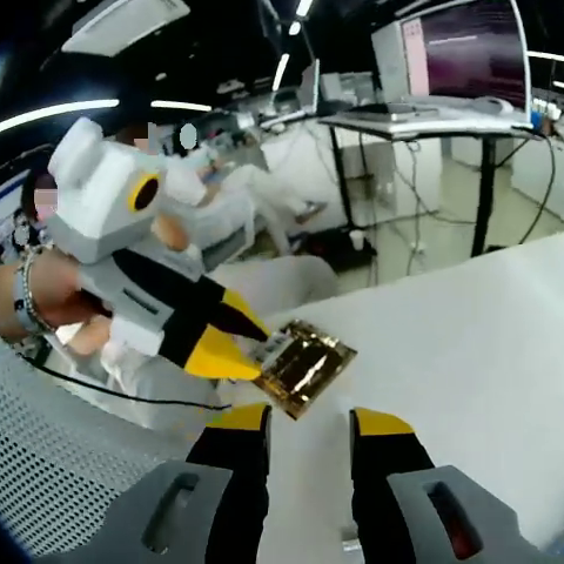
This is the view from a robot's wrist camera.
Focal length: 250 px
Q1. What is the depth value of the gold packet at <301, 358>?
(A) 16.6 centimeters
(B) 23.2 centimeters
A1. A

Q2. What's the actual width across the gold packet at <301, 358>?
(A) 5.8 centimeters
(B) 44.4 centimeters
(C) 22.5 centimeters
(D) 11.4 centimeters
A2. A

